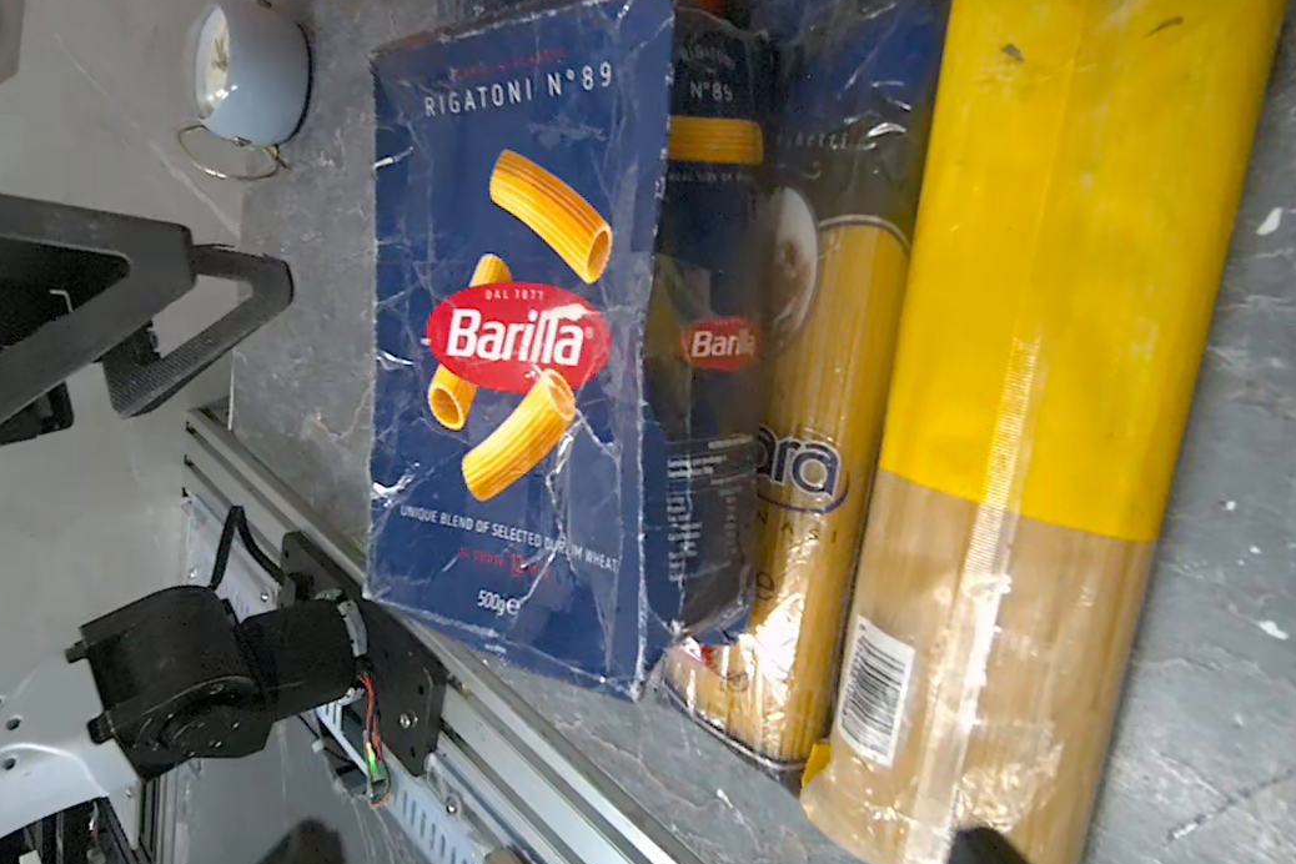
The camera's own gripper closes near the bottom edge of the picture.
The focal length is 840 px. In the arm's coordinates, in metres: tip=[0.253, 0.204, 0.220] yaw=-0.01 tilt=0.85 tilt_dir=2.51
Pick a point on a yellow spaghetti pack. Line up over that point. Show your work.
Yellow spaghetti pack: pixel (1103, 73)
Spot straight below the gripper: (1095, 568)
Offset right in the picture ~ 0.004 m
Offset up in the picture ~ 0.125 m
Picture right, in the arm's axes = (cos(yaw), sin(yaw)) = (cos(-0.01), sin(-0.01)) = (1.000, -0.010)
Picture up, in the arm's axes = (-sin(yaw), cos(yaw)) = (0.010, 1.000)
Move = offset right * picture right + offset up * picture up = 0.004 * (1.000, -0.010) + 0.125 * (0.010, 1.000) = (0.005, 0.125) m
Target = tip + move = (0.253, 0.204) + (0.005, 0.125) = (0.258, 0.329) m
Distance to move = sqrt(0.005**2 + 0.125**2) = 0.125 m
Lined up before the move (within 0.02 m)? 0.125 >= 0.02, so no
